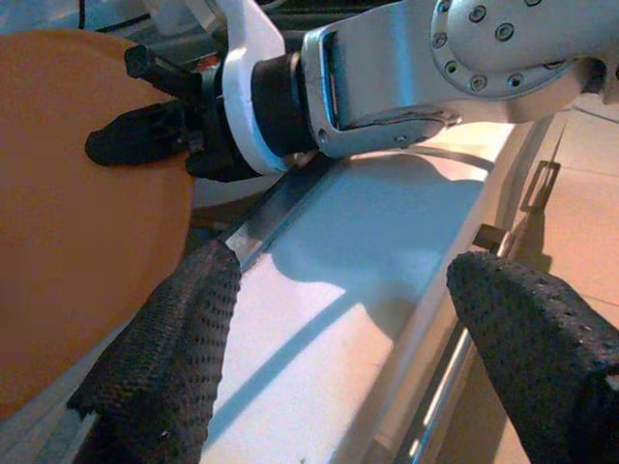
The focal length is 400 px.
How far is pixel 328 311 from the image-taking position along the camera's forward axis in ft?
0.50

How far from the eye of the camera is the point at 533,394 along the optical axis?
69 millimetres

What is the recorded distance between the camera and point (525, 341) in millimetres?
72

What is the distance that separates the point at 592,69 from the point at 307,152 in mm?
125

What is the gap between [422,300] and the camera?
152 millimetres

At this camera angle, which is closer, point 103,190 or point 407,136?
point 407,136

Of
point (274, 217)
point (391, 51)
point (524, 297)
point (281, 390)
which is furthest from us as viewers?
point (274, 217)

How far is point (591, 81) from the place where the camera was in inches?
5.70

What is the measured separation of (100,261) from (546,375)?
0.642 feet

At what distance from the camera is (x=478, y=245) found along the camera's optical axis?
0.27m

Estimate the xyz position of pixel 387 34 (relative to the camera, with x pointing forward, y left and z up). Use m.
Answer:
(0.161, -0.032, 0.084)

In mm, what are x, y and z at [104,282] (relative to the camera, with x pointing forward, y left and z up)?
(191, 102, -24)

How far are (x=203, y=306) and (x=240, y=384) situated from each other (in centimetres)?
7.1

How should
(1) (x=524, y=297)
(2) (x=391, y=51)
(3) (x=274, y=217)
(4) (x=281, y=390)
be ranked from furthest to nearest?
(3) (x=274, y=217)
(2) (x=391, y=51)
(4) (x=281, y=390)
(1) (x=524, y=297)

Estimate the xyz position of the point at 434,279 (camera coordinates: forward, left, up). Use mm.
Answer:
(160, -51, -19)

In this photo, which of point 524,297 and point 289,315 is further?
point 289,315

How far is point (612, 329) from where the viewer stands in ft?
0.21

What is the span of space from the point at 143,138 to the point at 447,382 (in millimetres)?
206

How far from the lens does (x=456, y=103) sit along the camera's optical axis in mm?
153

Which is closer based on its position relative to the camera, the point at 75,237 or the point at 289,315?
the point at 289,315

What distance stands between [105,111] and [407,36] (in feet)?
0.57

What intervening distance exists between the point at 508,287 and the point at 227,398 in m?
0.10

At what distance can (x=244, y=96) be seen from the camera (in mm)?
178
